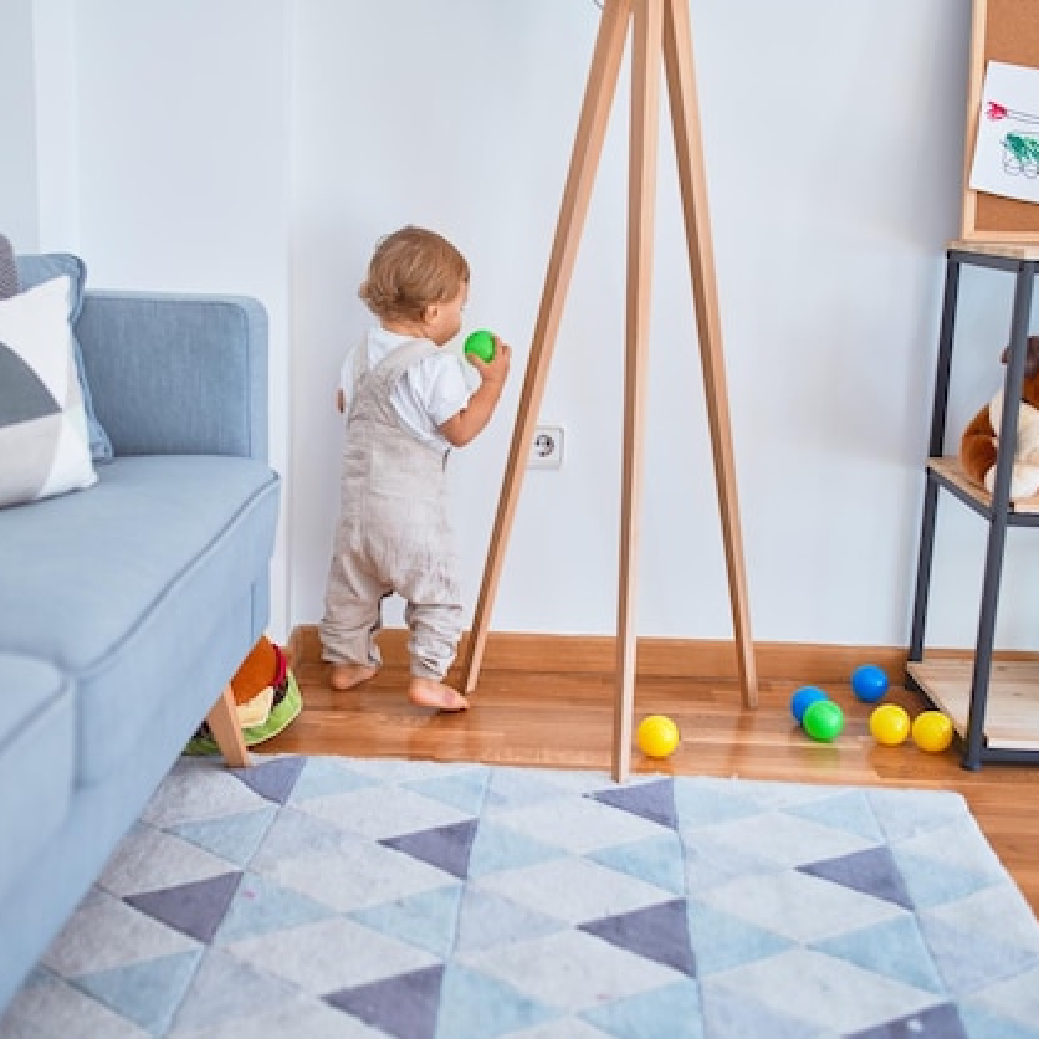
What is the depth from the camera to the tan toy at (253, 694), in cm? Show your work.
Edge pixels: (271, 639), (191, 755)
Physical size across the line of sight ≈ 22.5 cm
Apparent size = √((271 - 191)² + (755 - 639)²) = 141 px
Focal length ≈ 1490 px
Distance from the camera = focal length × physical size / apparent size = 1490 × 22.5 / 141 = 237.8 cm
